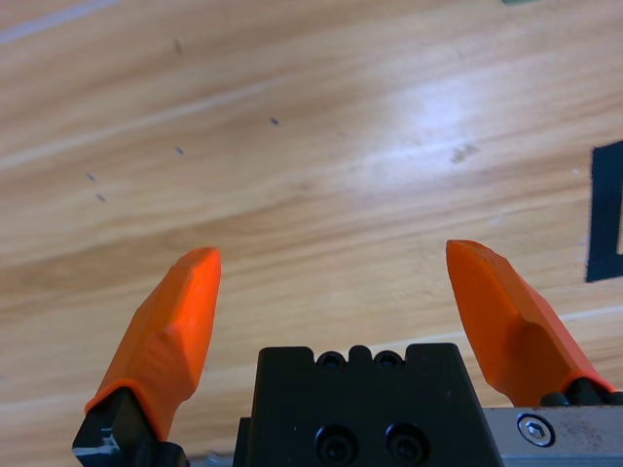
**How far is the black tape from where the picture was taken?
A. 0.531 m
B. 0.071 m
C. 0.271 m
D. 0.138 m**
C

